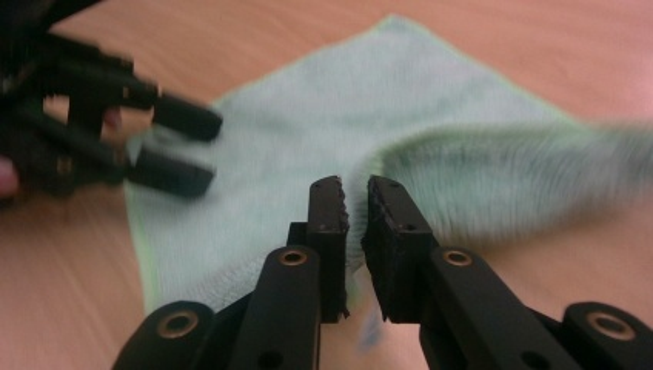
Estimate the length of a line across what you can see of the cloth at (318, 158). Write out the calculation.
Real span ≈ 25.9 cm
Edge pixels: (130, 214), (531, 95)
Apparent span = √((531 - 130)² + (214 - 95)²) = 418 px
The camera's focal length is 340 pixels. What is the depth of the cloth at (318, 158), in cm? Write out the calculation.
Distance = focal length × real span / apparent span = 340 × 25.9 / 418 = 21.1 cm
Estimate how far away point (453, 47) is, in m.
0.254
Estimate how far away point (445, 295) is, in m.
0.061
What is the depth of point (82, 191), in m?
0.218
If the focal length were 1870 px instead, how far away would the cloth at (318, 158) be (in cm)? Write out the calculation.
Distance = focal length × real span / apparent span = 1870 × 25.9 / 418 = 115.9 cm
